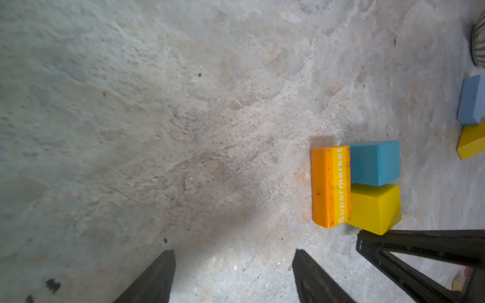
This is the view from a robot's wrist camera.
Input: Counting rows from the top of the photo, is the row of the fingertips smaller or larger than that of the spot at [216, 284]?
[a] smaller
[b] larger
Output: [a]
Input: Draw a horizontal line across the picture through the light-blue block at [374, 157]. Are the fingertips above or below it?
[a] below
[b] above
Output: [a]
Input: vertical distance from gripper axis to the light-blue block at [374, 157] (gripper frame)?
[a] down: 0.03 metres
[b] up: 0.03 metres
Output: [b]
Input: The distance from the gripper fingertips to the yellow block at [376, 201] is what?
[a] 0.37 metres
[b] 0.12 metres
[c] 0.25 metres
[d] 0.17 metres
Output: [b]
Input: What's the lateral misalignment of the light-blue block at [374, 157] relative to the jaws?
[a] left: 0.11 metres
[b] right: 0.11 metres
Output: [b]
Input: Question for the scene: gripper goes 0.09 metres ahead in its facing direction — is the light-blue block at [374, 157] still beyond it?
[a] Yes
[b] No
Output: [b]
